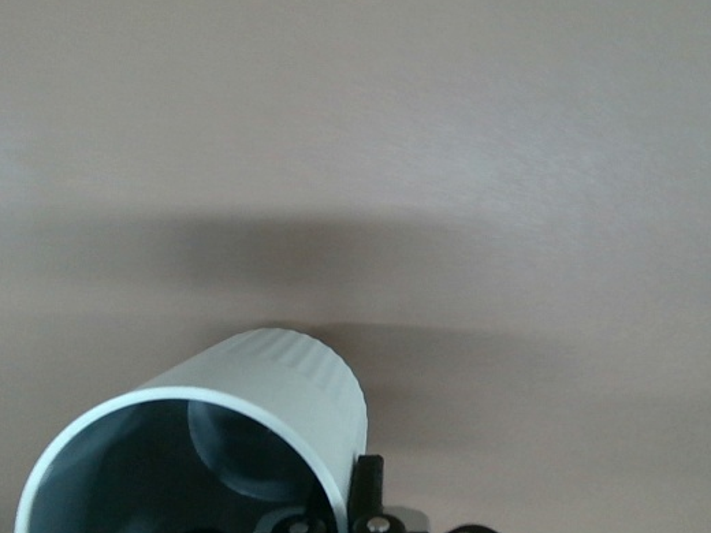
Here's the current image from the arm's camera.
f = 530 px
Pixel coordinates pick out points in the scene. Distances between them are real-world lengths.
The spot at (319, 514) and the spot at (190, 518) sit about 9 centimetres from each other.
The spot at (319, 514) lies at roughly 13 centimetres from the camera.
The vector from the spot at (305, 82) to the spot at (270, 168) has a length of 4 centimetres.
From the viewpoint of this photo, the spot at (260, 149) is 23 centimetres away.
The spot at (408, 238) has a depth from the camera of 23 centimetres.
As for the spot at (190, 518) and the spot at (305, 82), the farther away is the spot at (305, 82).
